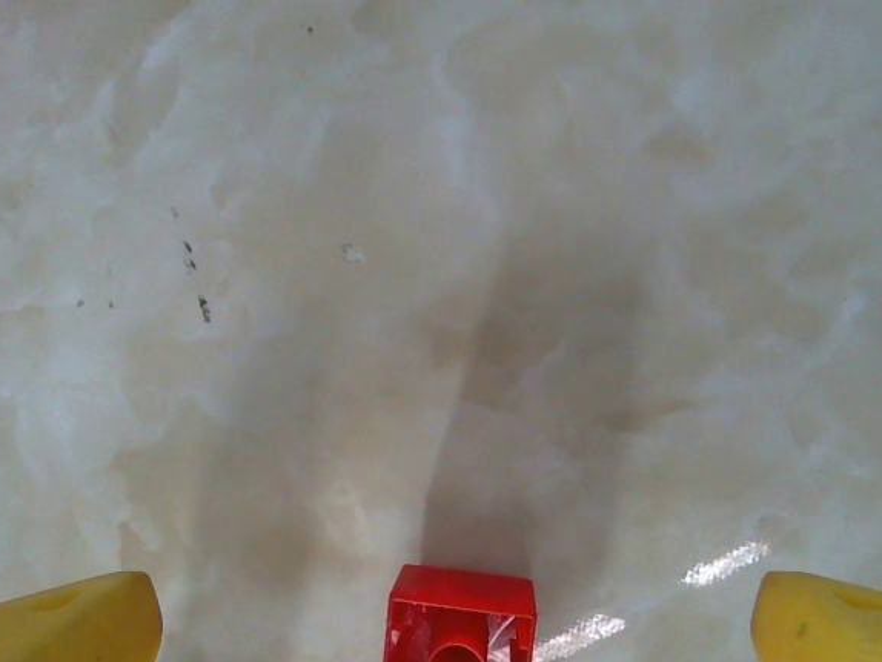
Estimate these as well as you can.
Operator: Along the line the hand is pointing, how far ahead of the fingertips does the red brick near (457, 653) lie (metres)? Leave out the unit.
Robot: 0.027
Operator: Is the red brick near (457, 653) within 0.032 meters of the gripper's line of approach? Yes or no?
Robot: No.
